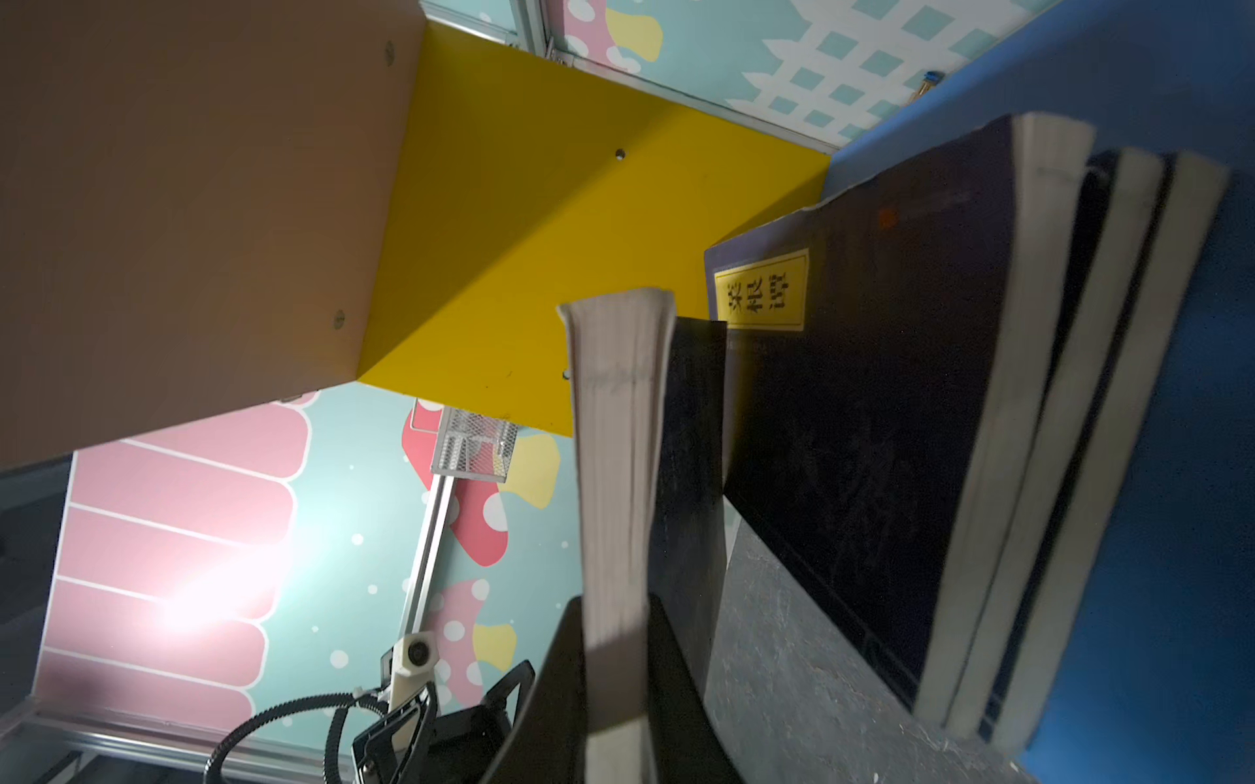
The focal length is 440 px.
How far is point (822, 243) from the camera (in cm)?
15.8
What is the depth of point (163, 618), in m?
0.649
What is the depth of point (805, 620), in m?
0.408
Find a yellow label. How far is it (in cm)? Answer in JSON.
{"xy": [760, 292], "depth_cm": 20.8}
